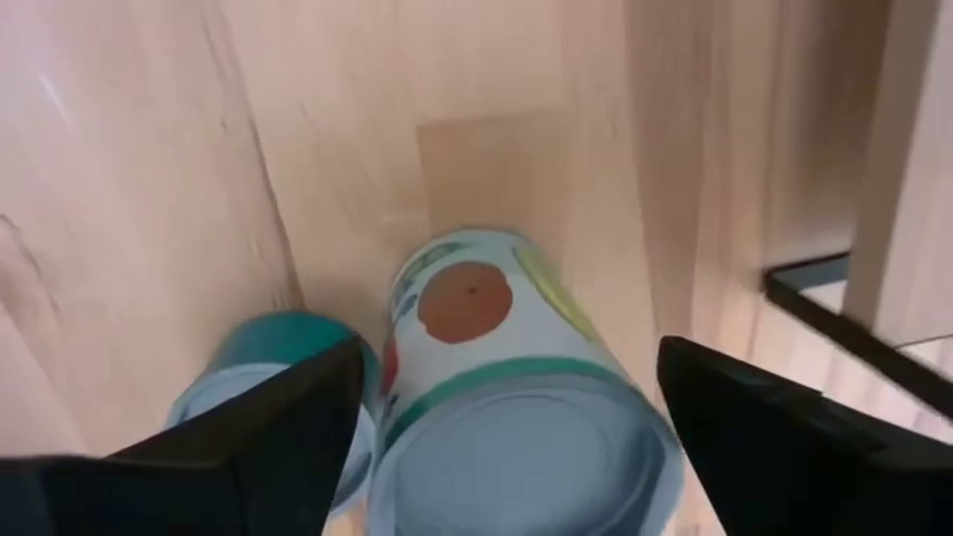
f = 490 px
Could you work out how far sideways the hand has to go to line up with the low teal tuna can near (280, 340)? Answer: left 2.7in
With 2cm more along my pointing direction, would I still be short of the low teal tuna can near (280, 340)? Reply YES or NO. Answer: YES
